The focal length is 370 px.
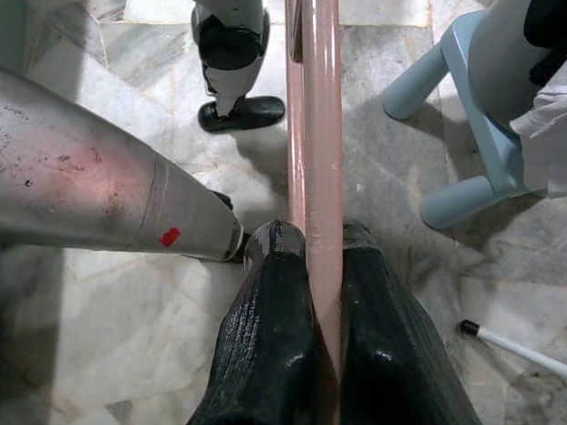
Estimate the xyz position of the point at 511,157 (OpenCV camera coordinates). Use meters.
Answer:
(0.314, -0.075, 0.500)

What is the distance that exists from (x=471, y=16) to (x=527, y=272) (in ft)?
1.75

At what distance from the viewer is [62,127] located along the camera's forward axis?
0.609ft

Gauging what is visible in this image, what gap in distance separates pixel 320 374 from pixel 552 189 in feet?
1.33

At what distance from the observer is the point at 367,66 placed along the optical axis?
2.571ft

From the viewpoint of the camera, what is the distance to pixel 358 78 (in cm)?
78.1

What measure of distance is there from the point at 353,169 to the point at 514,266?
397 mm

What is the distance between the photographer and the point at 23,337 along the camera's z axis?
30.08 inches

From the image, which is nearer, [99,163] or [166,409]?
[99,163]

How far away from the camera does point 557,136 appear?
309 millimetres

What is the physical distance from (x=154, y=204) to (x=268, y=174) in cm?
51.3

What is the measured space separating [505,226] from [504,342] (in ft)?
0.78

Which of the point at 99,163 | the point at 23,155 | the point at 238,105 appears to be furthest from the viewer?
the point at 238,105

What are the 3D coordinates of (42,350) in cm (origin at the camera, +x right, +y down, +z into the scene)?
(-49.8, 28.4, 75.7)

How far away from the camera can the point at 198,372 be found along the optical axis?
2.397 ft

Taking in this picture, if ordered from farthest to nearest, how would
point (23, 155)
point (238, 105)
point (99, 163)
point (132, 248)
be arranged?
point (238, 105), point (132, 248), point (99, 163), point (23, 155)

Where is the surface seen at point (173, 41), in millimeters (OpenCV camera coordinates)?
(-244, -379, 802)

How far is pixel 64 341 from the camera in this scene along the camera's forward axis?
0.75 metres

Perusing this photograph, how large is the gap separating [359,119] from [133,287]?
23.05 inches

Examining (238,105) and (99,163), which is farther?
(238,105)

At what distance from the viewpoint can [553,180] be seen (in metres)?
0.36

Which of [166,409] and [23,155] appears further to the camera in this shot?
[166,409]

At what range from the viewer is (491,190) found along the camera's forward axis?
556 millimetres
